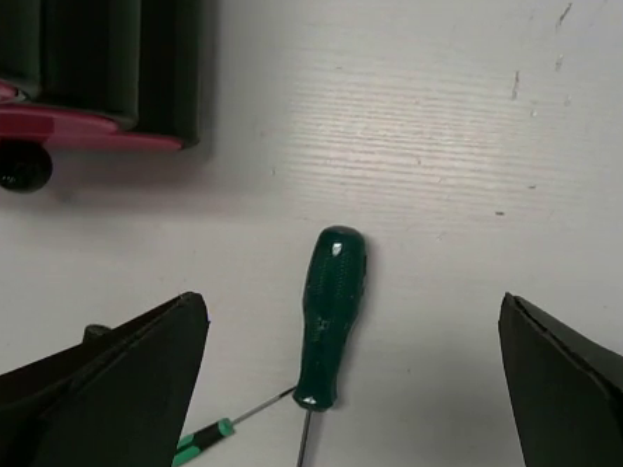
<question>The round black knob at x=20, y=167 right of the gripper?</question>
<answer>No.</answer>
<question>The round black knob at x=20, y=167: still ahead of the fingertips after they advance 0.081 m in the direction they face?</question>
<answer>Yes.</answer>
